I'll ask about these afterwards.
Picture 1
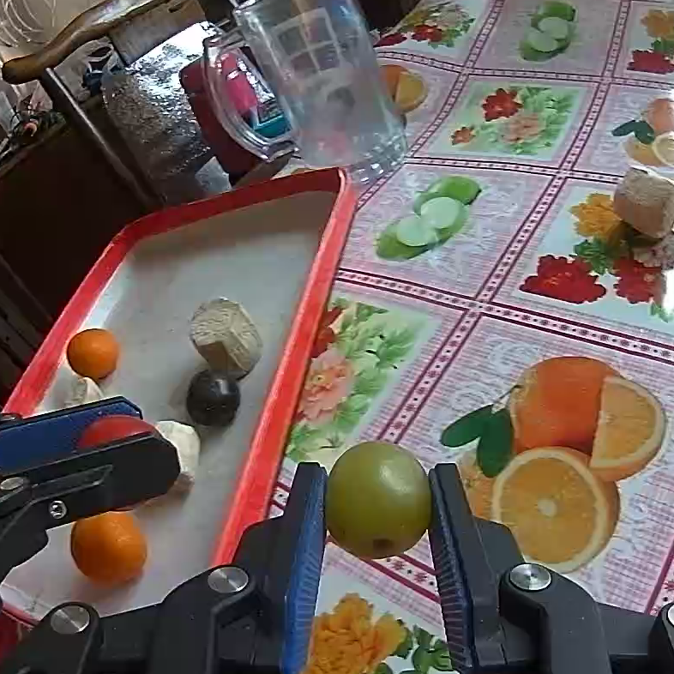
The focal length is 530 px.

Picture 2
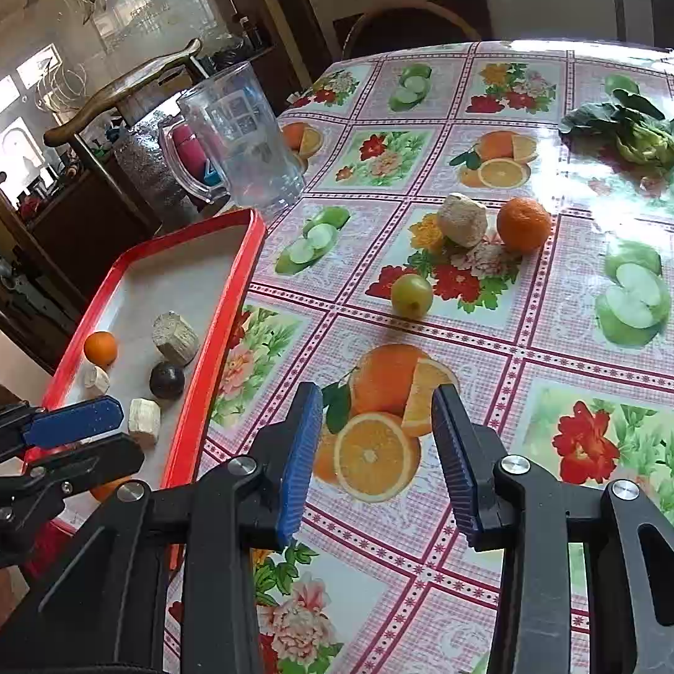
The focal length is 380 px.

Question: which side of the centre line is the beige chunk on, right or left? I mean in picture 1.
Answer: Left.

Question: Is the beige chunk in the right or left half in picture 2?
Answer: Right.

